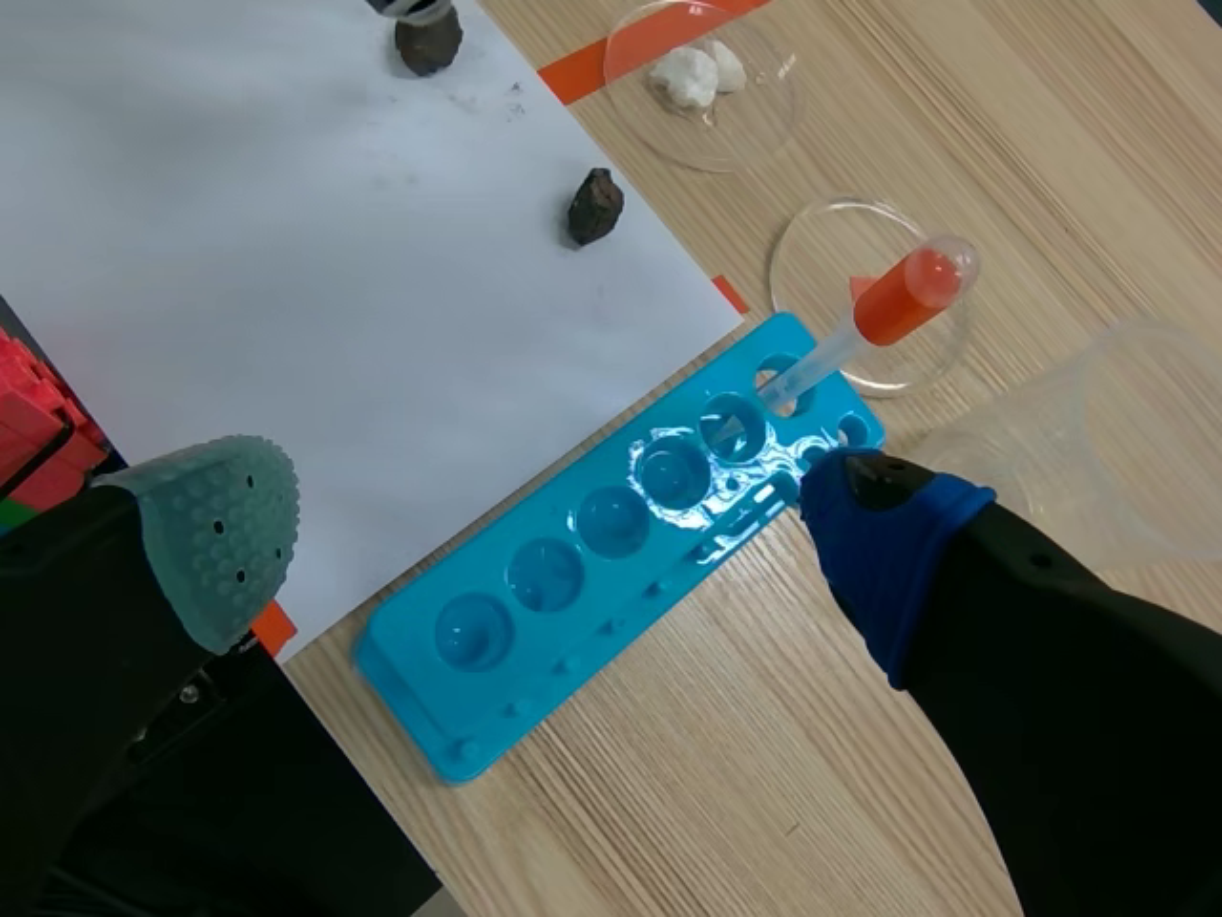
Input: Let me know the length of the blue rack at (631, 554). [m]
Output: Measured end to end, the blue rack at (631, 554) is approximately 0.143 meters.
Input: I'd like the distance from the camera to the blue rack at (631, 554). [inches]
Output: Measured from the camera, the blue rack at (631, 554) is 7.8 inches away.
